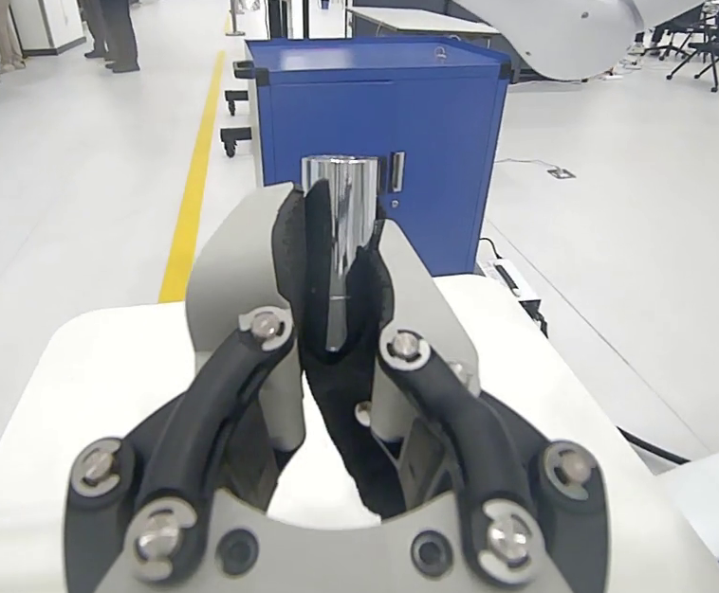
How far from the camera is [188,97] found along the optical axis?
3.591 metres

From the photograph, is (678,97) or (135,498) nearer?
(135,498)

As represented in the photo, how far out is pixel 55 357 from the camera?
0.526 metres

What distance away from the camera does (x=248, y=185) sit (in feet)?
7.564

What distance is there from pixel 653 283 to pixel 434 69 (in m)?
1.257

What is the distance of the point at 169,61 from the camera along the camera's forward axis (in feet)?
15.544

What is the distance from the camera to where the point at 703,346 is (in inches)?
57.26

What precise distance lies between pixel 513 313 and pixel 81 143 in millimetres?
3085

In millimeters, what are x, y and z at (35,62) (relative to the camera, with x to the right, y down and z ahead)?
(-3635, -2593, 4508)

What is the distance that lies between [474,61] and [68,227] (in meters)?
1.819

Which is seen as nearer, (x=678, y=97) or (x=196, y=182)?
(x=196, y=182)

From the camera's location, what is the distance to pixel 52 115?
3185 millimetres

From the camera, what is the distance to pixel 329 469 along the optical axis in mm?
433

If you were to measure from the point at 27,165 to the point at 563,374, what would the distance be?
9.909 feet

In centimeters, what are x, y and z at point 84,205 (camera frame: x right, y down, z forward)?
(-133.4, -43.5, 208.7)

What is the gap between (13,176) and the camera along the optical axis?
2.324m

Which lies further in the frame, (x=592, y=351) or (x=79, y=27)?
(x=79, y=27)

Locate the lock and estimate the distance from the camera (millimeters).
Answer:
[339, 208], 108 millimeters
